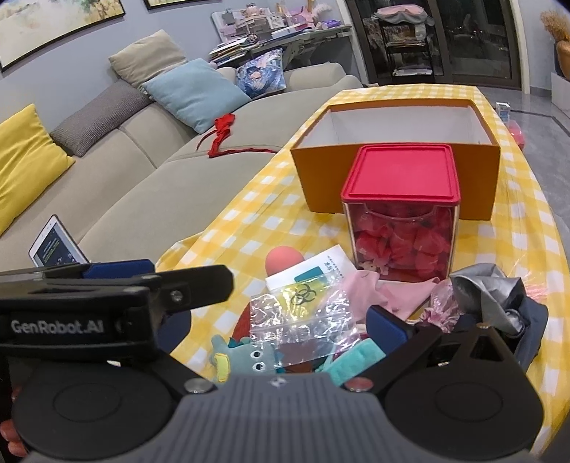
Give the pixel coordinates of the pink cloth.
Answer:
[389,292]

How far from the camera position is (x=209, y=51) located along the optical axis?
5.174 ft

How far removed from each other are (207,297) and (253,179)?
1.718 ft

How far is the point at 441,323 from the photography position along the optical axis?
211 millimetres

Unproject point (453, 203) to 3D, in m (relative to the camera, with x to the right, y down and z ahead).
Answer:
(0.144, -0.025, 0.202)

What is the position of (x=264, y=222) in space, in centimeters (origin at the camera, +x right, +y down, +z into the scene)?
(-3.5, -1.6, 46.6)

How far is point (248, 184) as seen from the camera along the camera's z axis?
1.969ft

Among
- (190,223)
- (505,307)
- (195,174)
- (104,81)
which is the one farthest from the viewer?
(104,81)

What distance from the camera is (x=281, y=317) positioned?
0.845 ft

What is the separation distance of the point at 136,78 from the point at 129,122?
285mm

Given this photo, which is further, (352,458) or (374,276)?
(374,276)

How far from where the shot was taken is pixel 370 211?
0.25 metres

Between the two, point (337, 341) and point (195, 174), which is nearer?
point (337, 341)

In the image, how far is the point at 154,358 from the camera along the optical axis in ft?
0.21

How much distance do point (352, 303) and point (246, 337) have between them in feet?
0.38

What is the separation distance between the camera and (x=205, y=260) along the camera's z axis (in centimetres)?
43.3

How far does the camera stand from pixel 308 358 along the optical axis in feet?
0.74

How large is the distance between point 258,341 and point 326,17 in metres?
2.78
